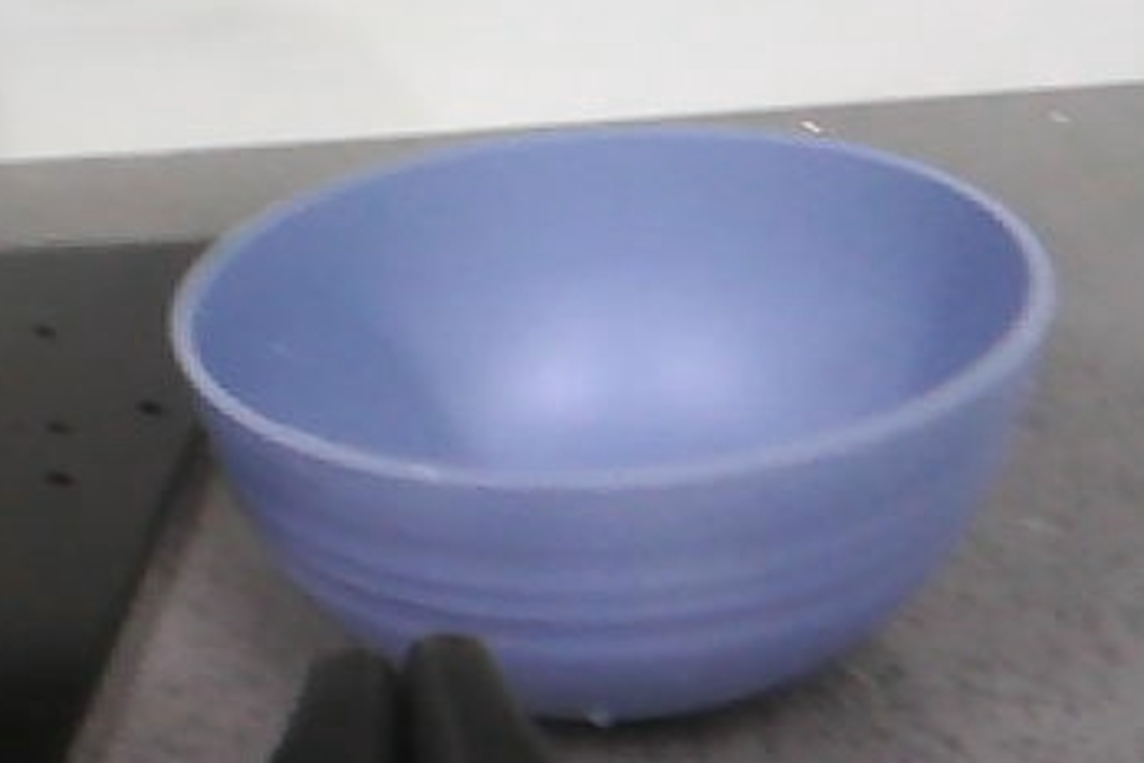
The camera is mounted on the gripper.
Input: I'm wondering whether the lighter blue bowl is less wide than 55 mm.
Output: no
